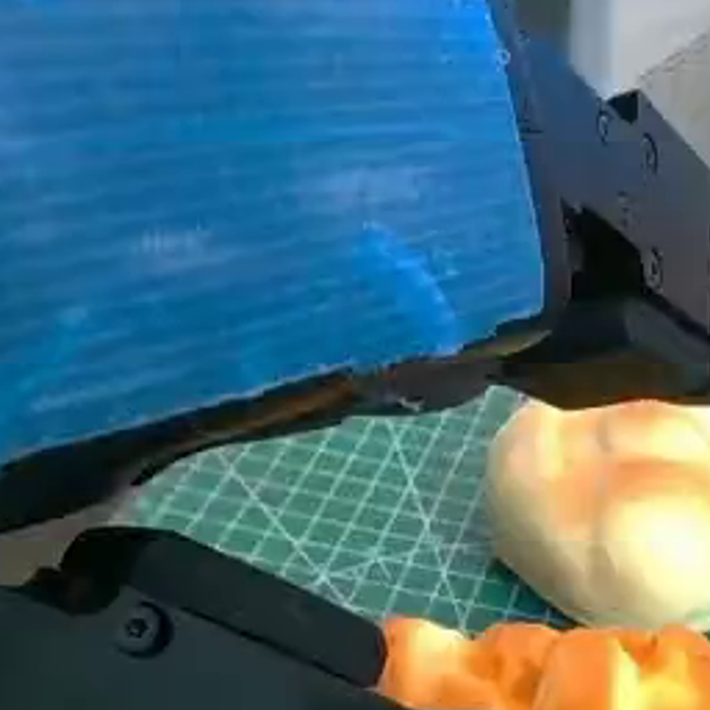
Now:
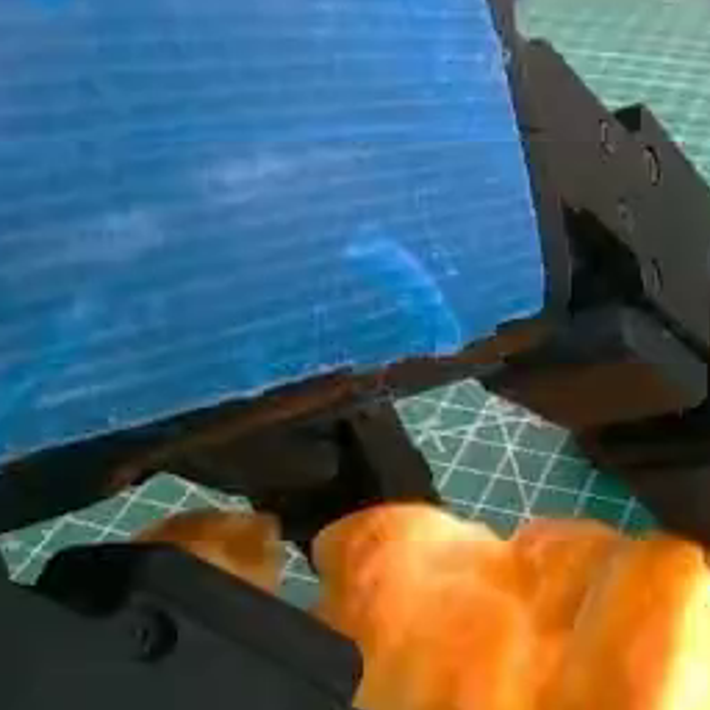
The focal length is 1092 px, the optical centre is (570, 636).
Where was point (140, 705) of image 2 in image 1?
on the gripper
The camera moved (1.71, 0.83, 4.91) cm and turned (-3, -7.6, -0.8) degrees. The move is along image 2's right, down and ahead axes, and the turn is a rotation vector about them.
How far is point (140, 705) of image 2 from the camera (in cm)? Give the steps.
Same point in image 1: it moves with the camera, so can't triangulate
Depth ≈ 8.1 cm
